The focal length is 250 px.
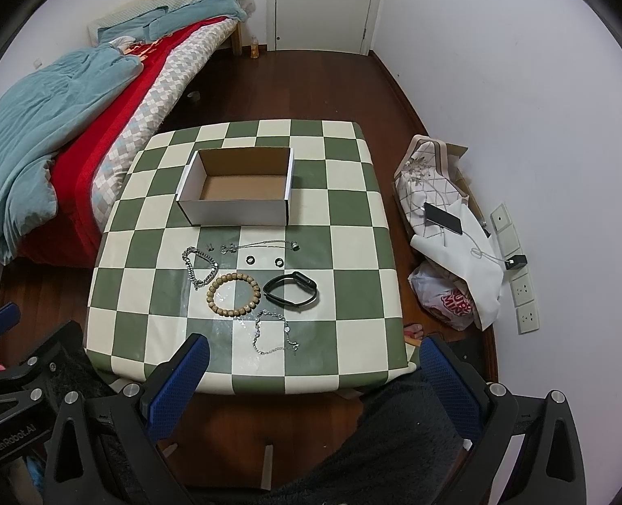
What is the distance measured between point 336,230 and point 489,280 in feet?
1.712

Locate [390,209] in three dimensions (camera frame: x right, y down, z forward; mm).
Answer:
(329, -180, 993)

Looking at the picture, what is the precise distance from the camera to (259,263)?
38.3 cm

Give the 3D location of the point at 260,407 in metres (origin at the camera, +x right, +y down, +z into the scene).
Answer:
(-0.154, 0.464, 0.642)

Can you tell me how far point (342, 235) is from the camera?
0.414 m

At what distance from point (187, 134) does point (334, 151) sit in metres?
0.359

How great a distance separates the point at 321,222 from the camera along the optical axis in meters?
0.421

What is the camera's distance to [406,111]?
1.325 metres

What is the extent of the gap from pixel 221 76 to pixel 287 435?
2.153 m

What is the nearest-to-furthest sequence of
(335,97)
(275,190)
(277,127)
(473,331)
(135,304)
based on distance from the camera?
(135,304) < (275,190) < (277,127) < (473,331) < (335,97)

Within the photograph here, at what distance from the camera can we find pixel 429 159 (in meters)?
0.786

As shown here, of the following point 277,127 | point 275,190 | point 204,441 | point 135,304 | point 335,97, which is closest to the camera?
point 135,304

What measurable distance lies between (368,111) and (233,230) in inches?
51.16

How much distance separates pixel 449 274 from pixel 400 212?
1.004ft

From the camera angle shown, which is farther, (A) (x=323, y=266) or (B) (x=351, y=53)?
(B) (x=351, y=53)

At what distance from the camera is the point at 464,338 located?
0.747m

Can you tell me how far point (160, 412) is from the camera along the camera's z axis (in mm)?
58

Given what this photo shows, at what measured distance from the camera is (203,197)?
430 mm

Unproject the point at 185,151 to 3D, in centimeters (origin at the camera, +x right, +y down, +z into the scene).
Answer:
(-28.4, -23.1, 48.6)

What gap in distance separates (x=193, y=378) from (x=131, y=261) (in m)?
0.396

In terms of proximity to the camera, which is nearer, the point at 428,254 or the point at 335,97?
the point at 428,254

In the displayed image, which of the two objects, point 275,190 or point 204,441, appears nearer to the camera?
point 275,190

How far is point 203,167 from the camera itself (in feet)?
1.391
